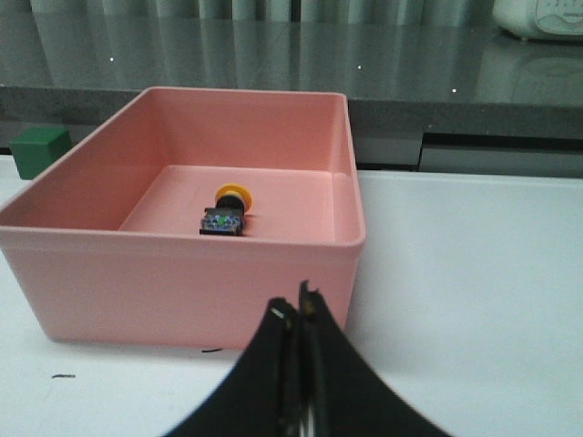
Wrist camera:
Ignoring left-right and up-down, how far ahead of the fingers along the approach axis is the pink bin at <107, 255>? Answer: around 15.5cm
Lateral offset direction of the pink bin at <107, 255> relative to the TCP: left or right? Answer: left
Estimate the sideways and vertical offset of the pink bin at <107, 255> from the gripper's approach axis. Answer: left by 11.7cm / down by 5.6cm
